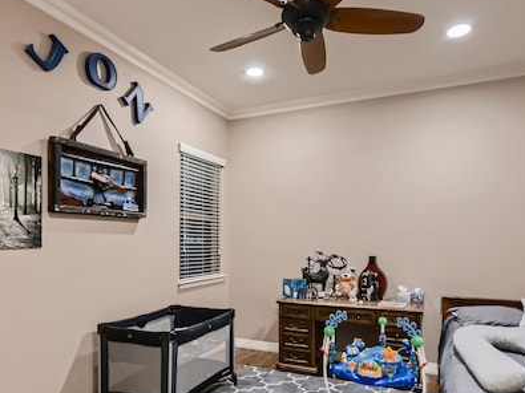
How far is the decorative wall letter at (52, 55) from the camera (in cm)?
256.1
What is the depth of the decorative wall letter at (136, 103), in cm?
327.5
